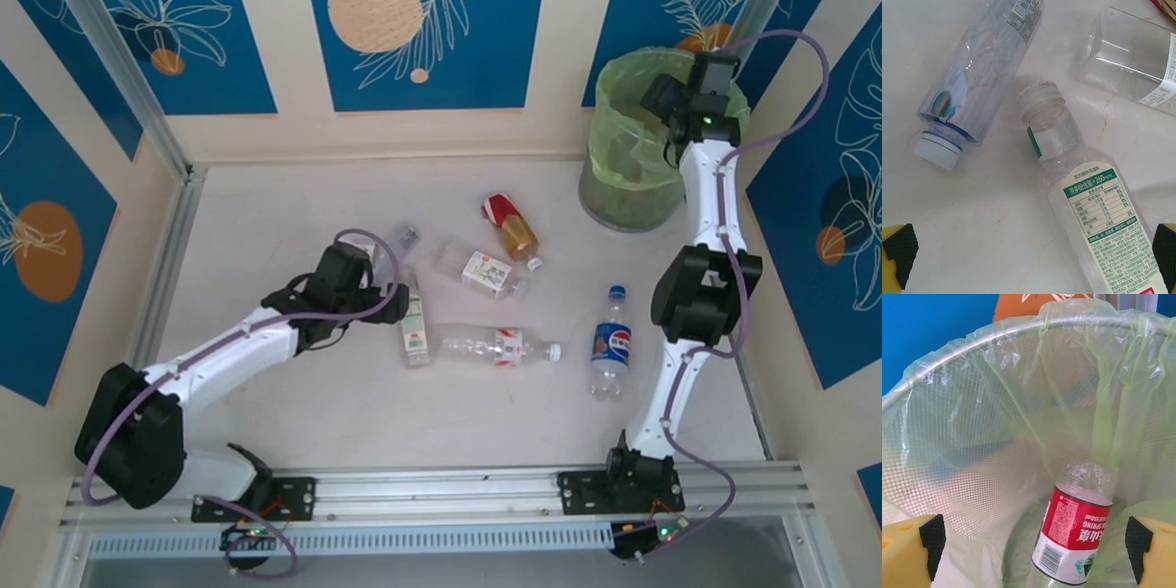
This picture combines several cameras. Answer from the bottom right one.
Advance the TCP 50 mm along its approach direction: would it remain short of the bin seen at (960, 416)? Yes.
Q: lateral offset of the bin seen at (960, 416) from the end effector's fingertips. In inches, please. left: 2.5
